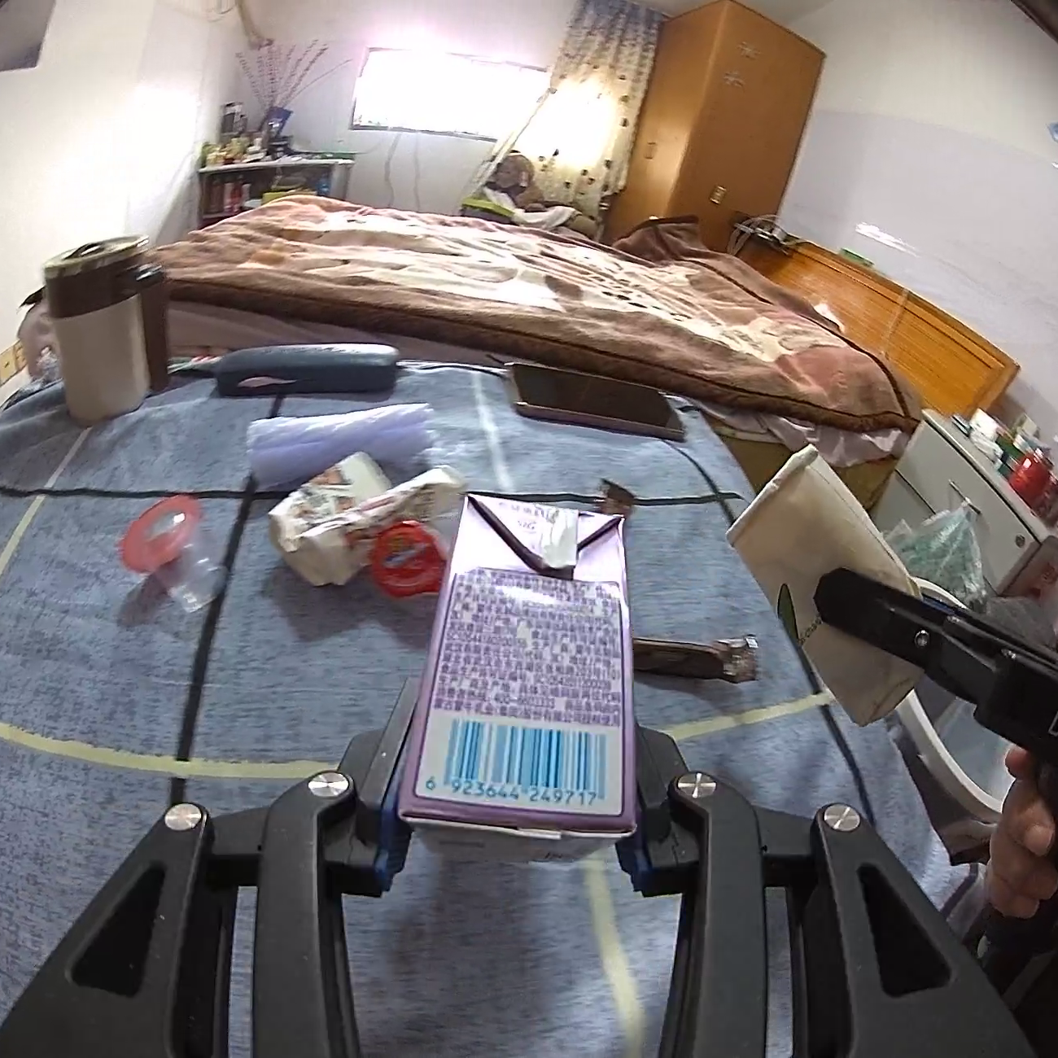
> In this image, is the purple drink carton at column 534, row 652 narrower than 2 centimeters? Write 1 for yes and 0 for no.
0
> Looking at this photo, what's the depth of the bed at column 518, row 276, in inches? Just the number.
38.0
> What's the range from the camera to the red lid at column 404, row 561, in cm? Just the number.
22.2
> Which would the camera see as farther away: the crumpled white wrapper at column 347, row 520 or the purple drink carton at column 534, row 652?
crumpled white wrapper
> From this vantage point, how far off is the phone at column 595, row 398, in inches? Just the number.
16.3
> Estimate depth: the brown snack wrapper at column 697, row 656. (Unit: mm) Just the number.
222
